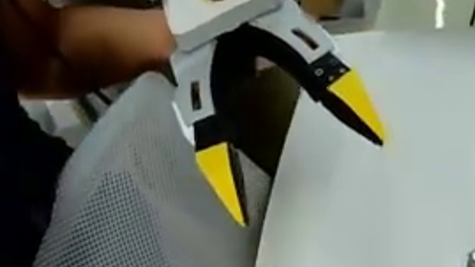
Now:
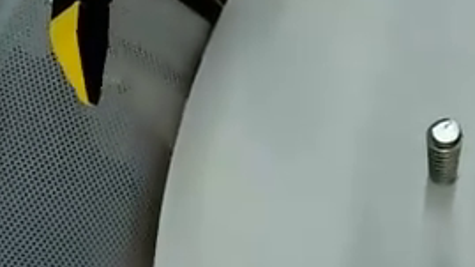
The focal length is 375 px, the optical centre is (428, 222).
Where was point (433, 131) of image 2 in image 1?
[473, 255]
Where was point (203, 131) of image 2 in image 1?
[280, 265]
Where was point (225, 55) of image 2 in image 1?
[288, 204]
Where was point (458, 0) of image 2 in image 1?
[465, 157]
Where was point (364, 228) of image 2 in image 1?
out of view
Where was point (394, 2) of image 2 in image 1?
[418, 163]
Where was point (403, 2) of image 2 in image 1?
[425, 162]
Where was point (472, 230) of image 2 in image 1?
out of view
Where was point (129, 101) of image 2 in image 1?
[212, 235]
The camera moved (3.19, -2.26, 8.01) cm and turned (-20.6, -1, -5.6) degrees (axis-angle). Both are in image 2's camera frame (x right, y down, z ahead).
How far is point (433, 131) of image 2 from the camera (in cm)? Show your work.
Match in image 1: (473, 255)
Lens distortion: small
Corrected for the turn = (473, 255) rotated by (20.6, 1, 5.6) degrees = (485, 122)
Disparity in x = 485 - 433 = 52 px
Pixels from centre = 485 - 428 = 57 px
Depth = (focal length * move right - pixels from centre * move ahead) / disparity = (375 * 3.19 - 57 * 8.01) / 52 = (1196.25 - 456.57) / 52 = 739.68 / 52 = 14.2 cm
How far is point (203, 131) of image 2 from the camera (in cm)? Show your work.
Match in image 1: (280, 265)
Lens distortion: too large to triangulate
Estimated depth: about 21.5 cm
